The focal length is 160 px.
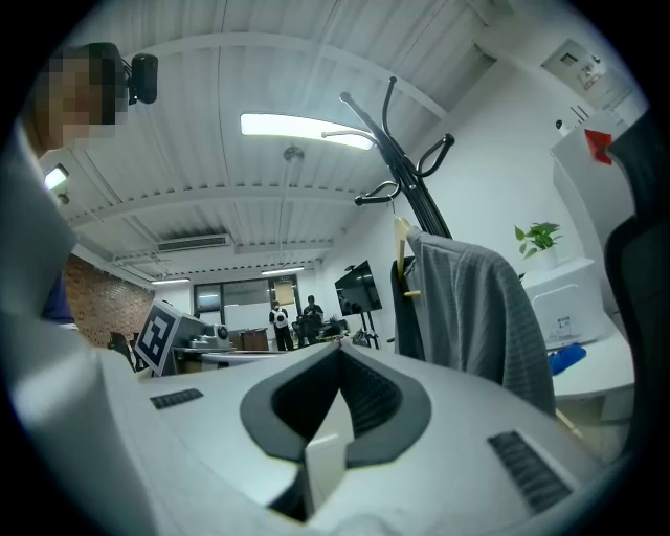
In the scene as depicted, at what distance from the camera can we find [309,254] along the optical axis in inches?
173.26

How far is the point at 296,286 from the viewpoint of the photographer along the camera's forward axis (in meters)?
4.59

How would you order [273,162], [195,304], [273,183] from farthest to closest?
[195,304] > [273,183] > [273,162]

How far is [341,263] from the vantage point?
11.615 ft

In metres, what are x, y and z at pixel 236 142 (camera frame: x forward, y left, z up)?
(1.185, 1.024, 1.252)

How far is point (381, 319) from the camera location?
2380 millimetres

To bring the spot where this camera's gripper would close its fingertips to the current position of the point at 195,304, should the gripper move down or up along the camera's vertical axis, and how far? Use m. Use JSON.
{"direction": "down", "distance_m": 1.068}

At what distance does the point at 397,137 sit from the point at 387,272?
69.91 inches

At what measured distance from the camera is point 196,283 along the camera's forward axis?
12.296 ft

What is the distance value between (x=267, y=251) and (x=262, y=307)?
1893mm

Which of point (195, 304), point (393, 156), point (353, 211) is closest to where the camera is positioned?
point (393, 156)

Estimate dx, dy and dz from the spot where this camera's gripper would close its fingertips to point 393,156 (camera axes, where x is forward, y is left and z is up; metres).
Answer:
(0.216, -0.141, 0.318)

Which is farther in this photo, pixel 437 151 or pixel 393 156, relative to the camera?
pixel 437 151

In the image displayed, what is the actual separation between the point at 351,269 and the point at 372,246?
1.700ft

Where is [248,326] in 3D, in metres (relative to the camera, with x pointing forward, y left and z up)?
(4.052, 2.566, -1.727)

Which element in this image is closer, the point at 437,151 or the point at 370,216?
the point at 437,151

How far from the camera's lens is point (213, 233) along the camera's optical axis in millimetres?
2478

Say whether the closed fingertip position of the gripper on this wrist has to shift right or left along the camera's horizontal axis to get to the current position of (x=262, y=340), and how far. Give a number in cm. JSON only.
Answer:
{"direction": "left", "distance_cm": 105.7}

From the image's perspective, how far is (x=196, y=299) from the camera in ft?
12.23

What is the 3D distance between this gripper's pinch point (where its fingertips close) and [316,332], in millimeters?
3197

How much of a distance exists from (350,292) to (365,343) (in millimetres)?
858

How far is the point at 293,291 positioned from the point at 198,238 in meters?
2.92

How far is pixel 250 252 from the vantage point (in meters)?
3.21

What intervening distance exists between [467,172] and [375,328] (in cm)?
246.5

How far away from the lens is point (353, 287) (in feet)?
8.22

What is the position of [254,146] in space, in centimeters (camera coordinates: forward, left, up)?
(129.6, 85.9, 125.8)

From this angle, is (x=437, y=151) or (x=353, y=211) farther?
(x=353, y=211)
